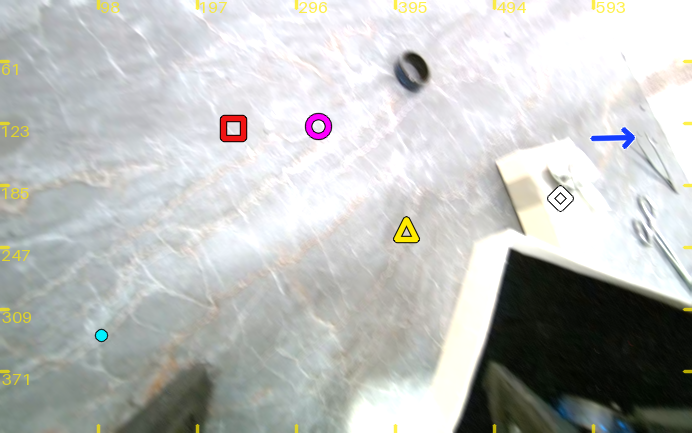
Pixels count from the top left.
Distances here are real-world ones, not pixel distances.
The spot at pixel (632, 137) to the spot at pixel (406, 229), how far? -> 0.360 m
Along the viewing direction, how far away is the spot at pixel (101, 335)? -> 0.089 m
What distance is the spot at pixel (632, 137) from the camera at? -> 0.326 m
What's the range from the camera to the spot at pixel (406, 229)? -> 0.152 m
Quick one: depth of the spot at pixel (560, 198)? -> 0.184 m
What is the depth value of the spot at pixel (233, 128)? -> 0.123 m
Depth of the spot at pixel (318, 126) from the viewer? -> 0.143 m
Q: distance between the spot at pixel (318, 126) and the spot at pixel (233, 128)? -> 0.041 m
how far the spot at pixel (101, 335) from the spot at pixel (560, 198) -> 0.244 m
